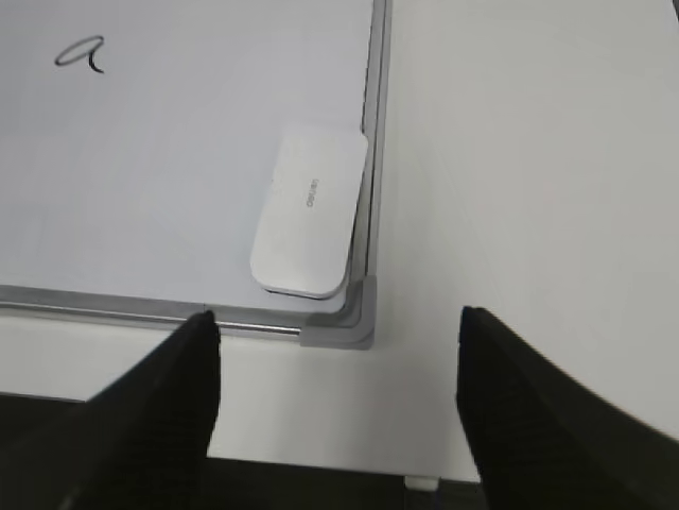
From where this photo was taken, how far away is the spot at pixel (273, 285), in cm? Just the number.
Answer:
31.9
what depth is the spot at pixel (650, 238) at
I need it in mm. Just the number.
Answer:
374
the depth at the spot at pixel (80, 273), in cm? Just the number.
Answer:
34.7
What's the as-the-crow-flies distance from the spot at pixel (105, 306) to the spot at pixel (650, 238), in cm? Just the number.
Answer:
37.4
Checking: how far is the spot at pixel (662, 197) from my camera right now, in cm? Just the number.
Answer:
38.9
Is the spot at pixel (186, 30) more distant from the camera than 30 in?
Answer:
Nope
